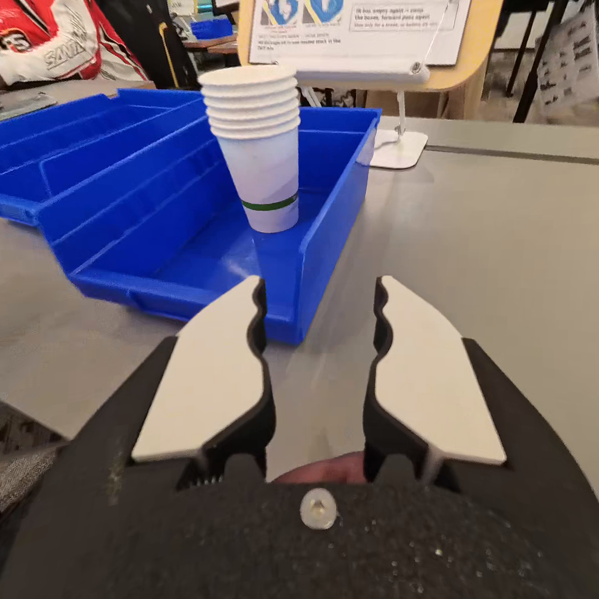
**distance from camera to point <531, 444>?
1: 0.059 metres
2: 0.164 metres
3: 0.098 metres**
1: 0.059 metres

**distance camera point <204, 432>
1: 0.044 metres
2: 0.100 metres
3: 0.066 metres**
3: 0.066 metres

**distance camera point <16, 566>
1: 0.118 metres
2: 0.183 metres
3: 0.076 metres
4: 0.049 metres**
4: 0.049 metres

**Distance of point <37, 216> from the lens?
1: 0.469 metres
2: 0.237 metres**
2: 0.237 metres

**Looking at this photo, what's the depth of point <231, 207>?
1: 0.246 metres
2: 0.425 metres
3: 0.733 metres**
2: 0.425 metres

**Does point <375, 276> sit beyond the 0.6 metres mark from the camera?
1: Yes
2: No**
2: No

